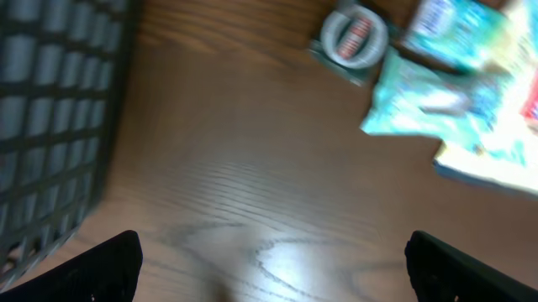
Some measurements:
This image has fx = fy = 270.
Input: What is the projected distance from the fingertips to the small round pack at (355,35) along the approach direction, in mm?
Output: Approximately 208 mm.
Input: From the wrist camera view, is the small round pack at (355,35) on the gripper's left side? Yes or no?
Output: No.
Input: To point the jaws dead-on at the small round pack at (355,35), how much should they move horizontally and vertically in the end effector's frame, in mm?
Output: Right 80 mm, then up 58 mm.
